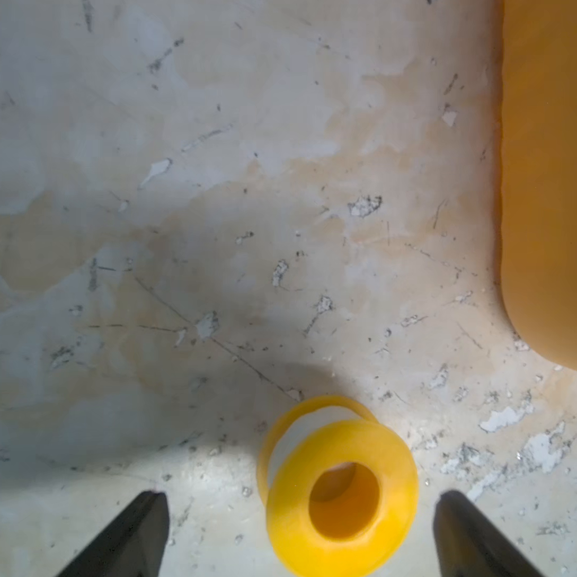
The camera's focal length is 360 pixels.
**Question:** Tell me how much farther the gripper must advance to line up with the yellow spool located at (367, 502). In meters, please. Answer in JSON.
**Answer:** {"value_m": 0.023}

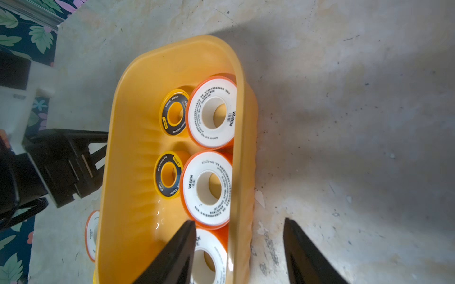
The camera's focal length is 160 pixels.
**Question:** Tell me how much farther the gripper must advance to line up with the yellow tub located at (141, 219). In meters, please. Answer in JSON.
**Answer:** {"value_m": 0.070}

